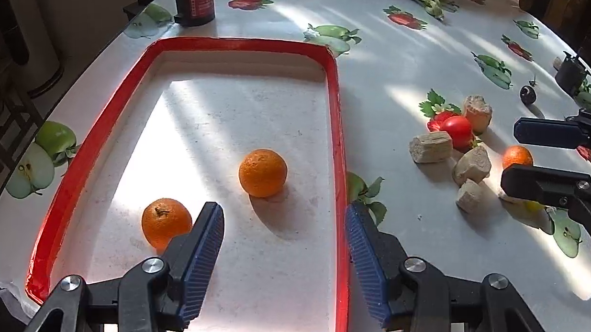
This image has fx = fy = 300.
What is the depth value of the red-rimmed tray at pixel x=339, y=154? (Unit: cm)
It's about 21.6 cm away.
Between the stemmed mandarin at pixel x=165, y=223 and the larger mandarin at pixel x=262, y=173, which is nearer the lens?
That's the stemmed mandarin.
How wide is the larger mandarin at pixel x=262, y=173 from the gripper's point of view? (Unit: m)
My estimate is 0.035 m.
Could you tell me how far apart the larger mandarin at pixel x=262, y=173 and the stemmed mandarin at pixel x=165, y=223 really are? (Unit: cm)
7.4 cm or so.
